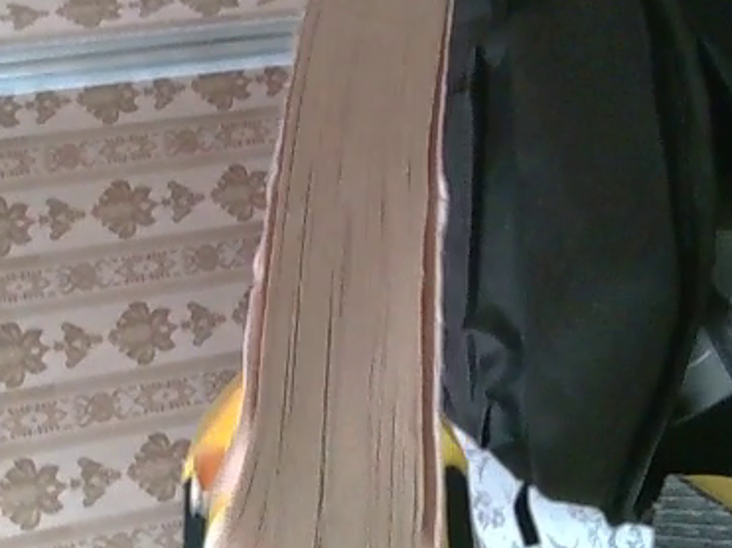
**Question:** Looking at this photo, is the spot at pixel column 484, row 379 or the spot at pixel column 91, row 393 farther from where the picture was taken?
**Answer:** The spot at pixel column 91, row 393

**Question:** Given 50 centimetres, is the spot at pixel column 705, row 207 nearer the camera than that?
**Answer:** Yes

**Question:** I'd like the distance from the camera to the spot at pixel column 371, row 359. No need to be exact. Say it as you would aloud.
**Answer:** Twelve centimetres

